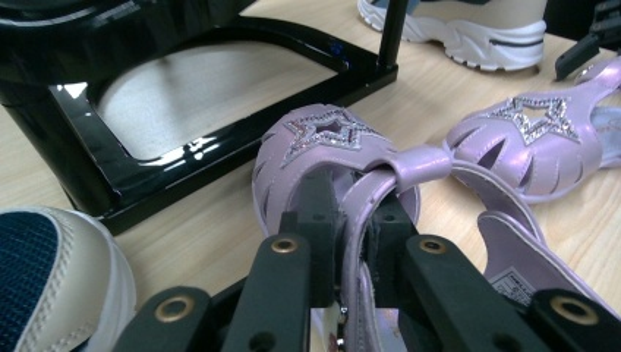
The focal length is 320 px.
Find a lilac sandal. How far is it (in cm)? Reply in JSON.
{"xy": [544, 137], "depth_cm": 16.8}
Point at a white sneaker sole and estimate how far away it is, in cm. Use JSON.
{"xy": [492, 49], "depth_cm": 29.9}
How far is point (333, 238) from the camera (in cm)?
7.8
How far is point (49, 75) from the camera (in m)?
0.105
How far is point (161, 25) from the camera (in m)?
0.115
